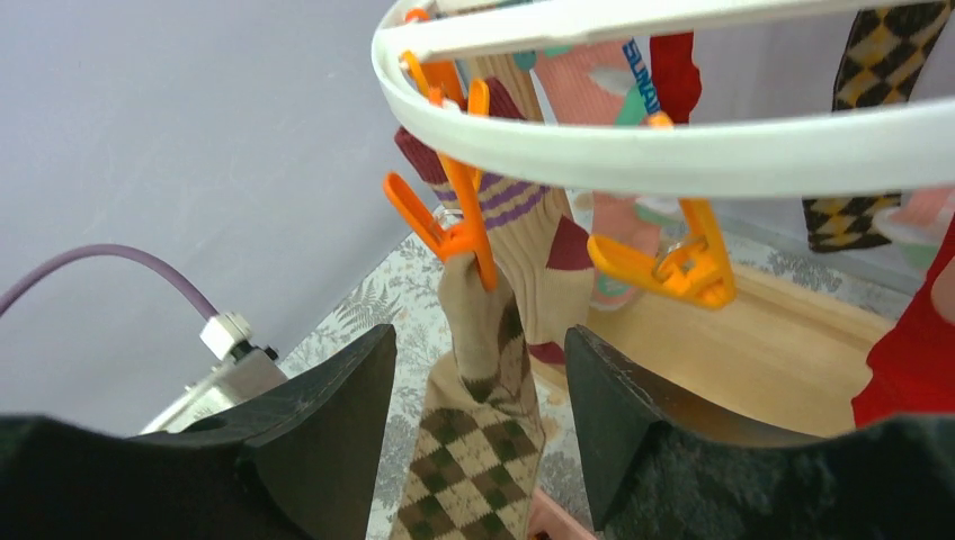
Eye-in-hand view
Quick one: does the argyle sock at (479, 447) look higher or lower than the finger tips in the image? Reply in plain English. The argyle sock at (479, 447) is lower in the image.
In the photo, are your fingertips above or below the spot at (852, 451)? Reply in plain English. The fingertips appear above the spot at (852, 451) in the photo.
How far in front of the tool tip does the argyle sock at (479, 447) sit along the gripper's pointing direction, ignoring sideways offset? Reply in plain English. The axial distance from the jaws to the argyle sock at (479, 447) is 0.022 m.
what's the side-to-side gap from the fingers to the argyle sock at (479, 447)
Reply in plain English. To line the gripper up with the argyle sock at (479, 447), it needs to move 0.001 m to the left.
